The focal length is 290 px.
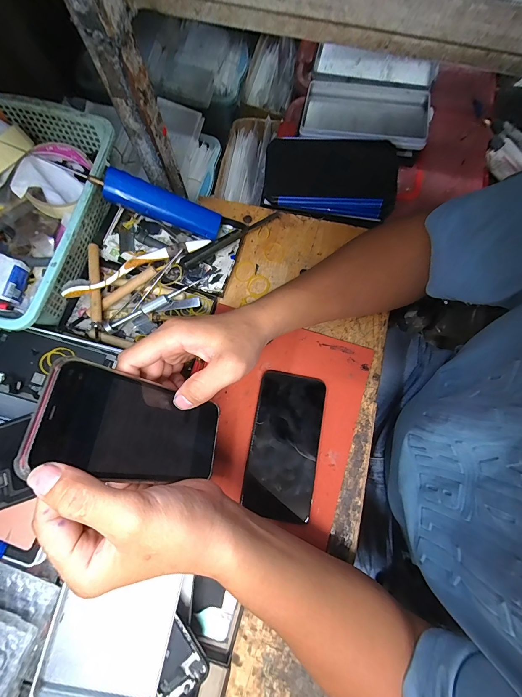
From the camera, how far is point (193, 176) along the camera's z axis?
518 millimetres

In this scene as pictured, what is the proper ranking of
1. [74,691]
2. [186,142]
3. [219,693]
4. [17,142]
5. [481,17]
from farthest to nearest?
[186,142]
[17,142]
[219,693]
[74,691]
[481,17]

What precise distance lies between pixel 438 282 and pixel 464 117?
31.3cm

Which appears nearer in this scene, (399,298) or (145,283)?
(399,298)

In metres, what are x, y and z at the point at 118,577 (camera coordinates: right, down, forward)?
(-0.085, 0.137, 0.177)

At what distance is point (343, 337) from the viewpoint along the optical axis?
1.210 ft

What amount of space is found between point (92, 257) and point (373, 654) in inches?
18.80

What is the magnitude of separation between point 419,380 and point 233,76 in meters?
0.636

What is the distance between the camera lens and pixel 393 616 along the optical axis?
10.30 inches

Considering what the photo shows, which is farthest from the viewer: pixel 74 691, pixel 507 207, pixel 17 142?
pixel 17 142

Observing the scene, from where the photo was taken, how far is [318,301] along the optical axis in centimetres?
29.4

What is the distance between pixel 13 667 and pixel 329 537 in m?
0.282

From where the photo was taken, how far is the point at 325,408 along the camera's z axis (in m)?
0.346

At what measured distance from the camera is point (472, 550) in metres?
0.265

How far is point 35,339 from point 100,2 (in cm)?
29.7

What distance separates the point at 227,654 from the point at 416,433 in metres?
0.299

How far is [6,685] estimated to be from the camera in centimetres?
22.1

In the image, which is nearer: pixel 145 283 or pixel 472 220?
pixel 472 220

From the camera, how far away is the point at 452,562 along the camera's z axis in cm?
29.3

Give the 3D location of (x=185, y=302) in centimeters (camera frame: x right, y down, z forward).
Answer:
(-9.5, -5.7, 36.8)

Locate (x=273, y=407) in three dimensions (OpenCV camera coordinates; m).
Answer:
(0.014, 0.068, 0.337)

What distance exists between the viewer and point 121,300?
0.375 m

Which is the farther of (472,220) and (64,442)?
(472,220)
